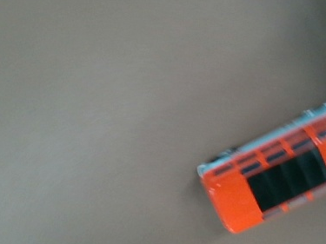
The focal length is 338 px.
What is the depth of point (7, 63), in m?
0.262
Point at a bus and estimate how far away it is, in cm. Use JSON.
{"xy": [287, 168], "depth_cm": 21.8}
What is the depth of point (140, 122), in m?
0.268
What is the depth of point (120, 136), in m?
0.270
